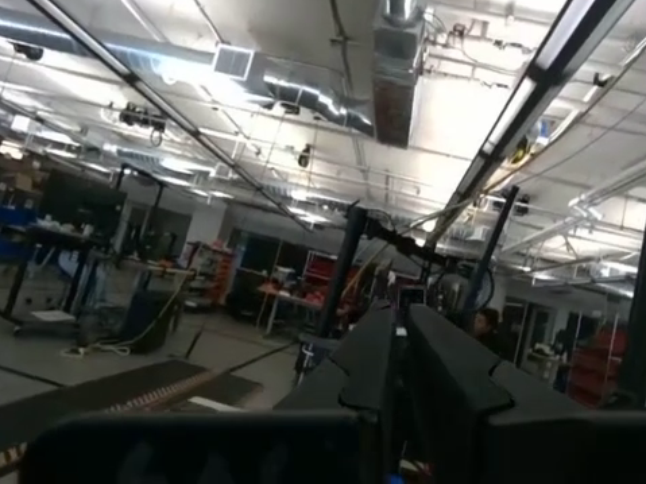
The distance between the lens and the point at <556, 127> is 3.49 m.
Looking at the point at <341, 119> and the point at <537, 391>, what sits nearer the lens is the point at <537, 391>.
The vector from the point at <517, 464> to the point at <470, 140> has a length of 4.46 m.
The depth of the point at <470, 140> is 4.15 m.
distance from the point at <104, 366> to the point at <341, 119> is roughly 2.80 m
Relative to the camera, the point at <517, 464> sits at a depth of 0.05 m.
